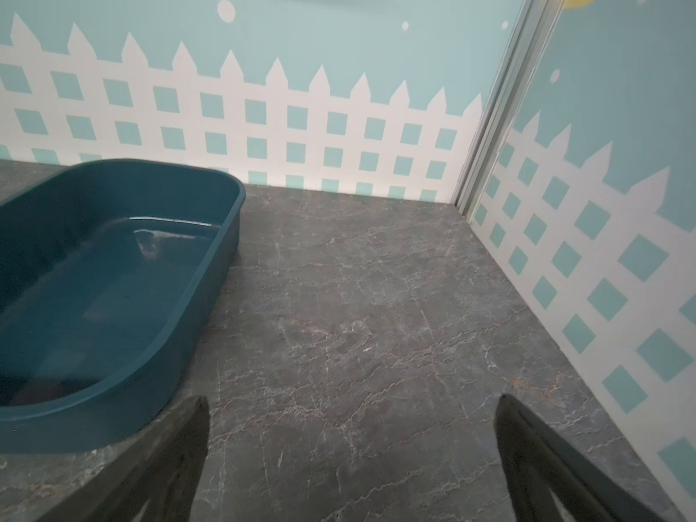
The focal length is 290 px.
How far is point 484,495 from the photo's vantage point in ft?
0.614

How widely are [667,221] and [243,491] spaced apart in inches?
14.71

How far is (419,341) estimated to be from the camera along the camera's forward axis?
0.884ft

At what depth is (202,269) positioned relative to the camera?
19.8cm

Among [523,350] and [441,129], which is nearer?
[523,350]

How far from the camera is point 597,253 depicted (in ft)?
0.995

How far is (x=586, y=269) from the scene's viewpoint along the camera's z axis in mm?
315

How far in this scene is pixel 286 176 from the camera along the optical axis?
485mm

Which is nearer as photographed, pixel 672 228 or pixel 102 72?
pixel 672 228

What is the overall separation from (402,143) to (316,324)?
0.333 metres

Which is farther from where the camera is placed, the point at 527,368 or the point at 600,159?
the point at 600,159

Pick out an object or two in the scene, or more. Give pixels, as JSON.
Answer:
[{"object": "dark blue tray", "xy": [193, 325]}]

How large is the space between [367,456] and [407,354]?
8.6 centimetres

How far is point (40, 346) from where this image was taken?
21.0 centimetres

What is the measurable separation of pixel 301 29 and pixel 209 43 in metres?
0.120

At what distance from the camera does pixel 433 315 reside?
29.6 cm

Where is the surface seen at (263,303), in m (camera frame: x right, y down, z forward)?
(-0.078, 0.037, 0.273)

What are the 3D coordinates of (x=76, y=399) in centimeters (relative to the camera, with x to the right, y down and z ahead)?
(-11.8, 5.6, 12.9)
